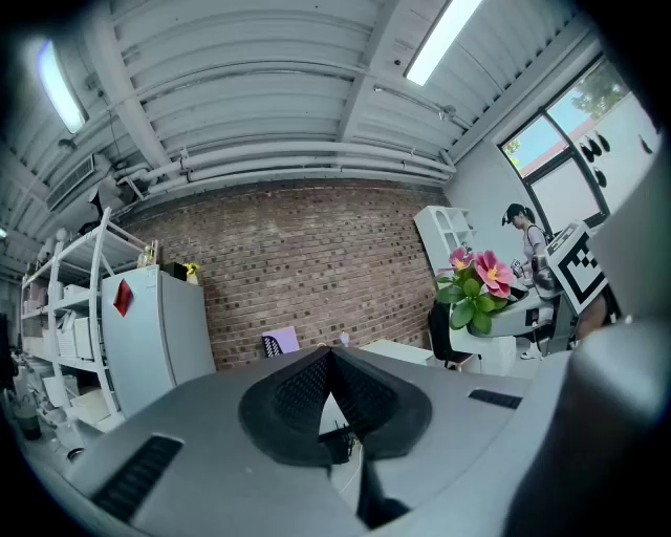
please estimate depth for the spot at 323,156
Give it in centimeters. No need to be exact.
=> 144 centimeters
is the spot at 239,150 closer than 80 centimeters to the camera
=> no
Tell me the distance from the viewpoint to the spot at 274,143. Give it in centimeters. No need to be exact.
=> 114 centimeters
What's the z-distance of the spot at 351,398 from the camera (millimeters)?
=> 78 millimeters
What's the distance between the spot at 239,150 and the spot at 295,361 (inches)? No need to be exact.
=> 64 inches
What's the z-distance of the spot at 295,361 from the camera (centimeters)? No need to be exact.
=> 8 centimeters
